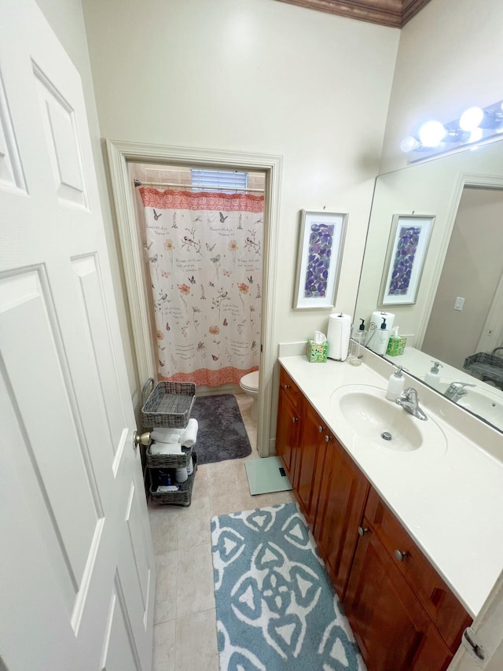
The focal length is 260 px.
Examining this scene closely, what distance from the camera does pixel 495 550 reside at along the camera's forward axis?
0.67 m

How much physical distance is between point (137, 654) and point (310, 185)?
2.02 metres

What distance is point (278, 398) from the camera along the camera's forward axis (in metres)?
1.87

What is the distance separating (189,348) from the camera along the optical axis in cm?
248

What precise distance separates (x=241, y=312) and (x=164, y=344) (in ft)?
2.49

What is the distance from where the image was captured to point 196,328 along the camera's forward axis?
2.45m

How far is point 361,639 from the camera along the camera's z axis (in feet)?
3.29

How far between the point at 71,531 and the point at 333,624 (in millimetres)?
1309

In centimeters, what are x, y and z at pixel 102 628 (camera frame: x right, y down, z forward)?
(-31, 61, 55)

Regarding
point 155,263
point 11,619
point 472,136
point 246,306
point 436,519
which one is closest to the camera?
point 11,619

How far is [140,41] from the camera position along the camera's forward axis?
1.13 meters

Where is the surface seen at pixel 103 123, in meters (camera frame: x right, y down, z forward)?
(-0.67, -0.95, 1.18)

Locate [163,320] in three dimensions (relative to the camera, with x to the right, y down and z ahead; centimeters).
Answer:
(-76, -13, 229)

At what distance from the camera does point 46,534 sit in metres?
0.38

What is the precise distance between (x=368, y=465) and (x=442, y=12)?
1868 mm

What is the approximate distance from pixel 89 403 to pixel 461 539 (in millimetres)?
987

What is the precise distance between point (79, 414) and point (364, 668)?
1.45 metres

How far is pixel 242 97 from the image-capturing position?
1.27 metres

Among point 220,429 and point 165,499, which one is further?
point 220,429

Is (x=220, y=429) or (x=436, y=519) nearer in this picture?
(x=436, y=519)

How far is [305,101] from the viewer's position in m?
1.33

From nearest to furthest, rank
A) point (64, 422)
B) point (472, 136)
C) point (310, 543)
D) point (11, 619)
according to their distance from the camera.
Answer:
1. point (11, 619)
2. point (64, 422)
3. point (472, 136)
4. point (310, 543)

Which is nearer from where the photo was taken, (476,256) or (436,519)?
(436,519)
